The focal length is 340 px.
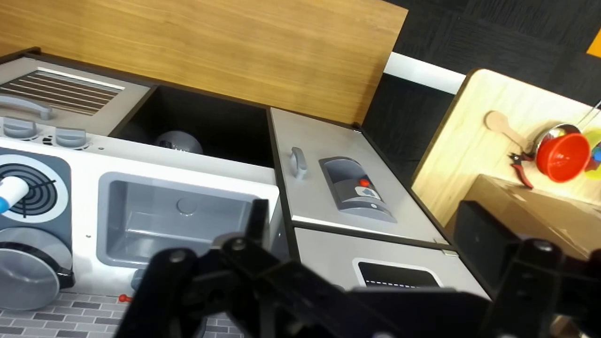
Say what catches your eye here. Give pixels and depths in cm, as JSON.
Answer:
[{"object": "door", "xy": [323, 246], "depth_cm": 48.0}]

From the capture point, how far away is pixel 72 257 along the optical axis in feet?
1.890

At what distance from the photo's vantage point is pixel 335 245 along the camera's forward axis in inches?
19.26

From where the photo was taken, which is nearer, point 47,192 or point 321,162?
point 47,192

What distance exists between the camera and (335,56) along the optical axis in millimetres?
990

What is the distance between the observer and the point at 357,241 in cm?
51.3

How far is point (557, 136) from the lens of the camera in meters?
0.745

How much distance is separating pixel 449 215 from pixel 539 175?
0.222 m

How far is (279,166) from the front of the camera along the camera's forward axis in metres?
0.650

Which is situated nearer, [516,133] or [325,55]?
[516,133]

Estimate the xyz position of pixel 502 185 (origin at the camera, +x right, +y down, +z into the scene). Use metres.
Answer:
(0.462, 0.033, 0.786)

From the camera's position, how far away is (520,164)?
2.632ft

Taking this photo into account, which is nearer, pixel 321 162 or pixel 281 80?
pixel 321 162

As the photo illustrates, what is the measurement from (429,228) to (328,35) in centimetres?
61.4

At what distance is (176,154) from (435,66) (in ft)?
3.807

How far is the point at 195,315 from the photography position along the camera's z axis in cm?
10.6

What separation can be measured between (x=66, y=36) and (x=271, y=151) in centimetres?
63.5

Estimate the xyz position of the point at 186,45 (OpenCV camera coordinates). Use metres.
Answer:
(-0.305, -0.336, 0.924)
